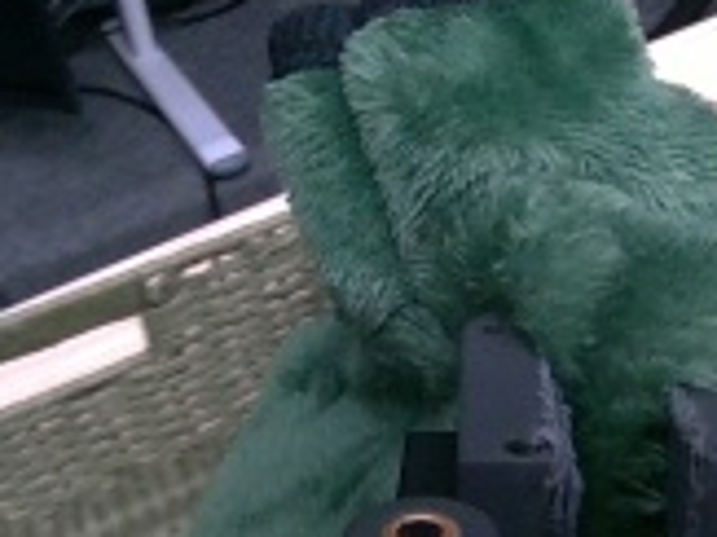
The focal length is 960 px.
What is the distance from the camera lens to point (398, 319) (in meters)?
0.123

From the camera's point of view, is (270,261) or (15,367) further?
(15,367)

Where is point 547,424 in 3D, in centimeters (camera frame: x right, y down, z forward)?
(1.7, 1.4, 8.2)

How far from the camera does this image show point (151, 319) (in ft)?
1.294

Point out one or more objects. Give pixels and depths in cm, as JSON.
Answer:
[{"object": "cloth", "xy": [604, 257], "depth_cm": 9.7}]

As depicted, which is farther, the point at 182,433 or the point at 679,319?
the point at 182,433

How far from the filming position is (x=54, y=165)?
172.1 centimetres

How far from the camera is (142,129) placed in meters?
1.769

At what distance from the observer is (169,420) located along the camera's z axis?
17.11 inches

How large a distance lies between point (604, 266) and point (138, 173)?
164.7 cm

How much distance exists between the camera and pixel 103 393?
408mm

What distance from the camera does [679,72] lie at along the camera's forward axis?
0.640 m

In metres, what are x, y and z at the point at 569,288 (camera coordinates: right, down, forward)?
(0.022, 0.002, 0.096)

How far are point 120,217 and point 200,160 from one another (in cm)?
16.0

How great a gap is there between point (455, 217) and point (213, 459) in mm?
356

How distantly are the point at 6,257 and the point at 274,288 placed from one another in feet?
4.154

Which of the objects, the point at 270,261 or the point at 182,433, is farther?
the point at 182,433

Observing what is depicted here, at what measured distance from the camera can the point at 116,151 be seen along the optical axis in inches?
68.31
